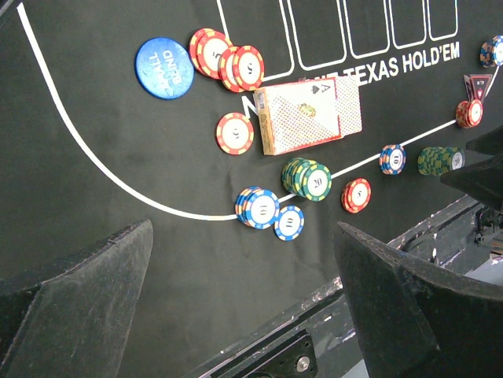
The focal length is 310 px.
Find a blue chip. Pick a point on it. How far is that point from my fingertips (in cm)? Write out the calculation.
Where the fingertips would meet: at (241, 229), depth ~ 14.9 cm
Blue chip: at (288, 224), depth ~ 34.3 cm
Ahead = object depth - fingertip depth = 34.3 - 14.9 = 19.4 cm
Right of the fingertips ~ 5.0 cm
Down from the fingertips ~ 1.9 cm
Distance = sqrt(ahead**2 + right**2 + down**2) = sqrt(19.4**2 + 5.0**2 + 1.9**2) = 20.1 cm
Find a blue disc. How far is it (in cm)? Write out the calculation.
Position in the image: (165, 68)
Edges: (139, 81), (188, 56)
Apparent size = sqrt((188 - 139)**2 + (81 - 56)**2) = 55 px
Real size ~ 4.8 cm
Depth = focal length * real size / apparent size = 310 * 4.8 / 55 = 27.1 cm
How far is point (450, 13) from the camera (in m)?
0.44
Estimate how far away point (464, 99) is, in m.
0.49
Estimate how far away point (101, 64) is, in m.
0.24
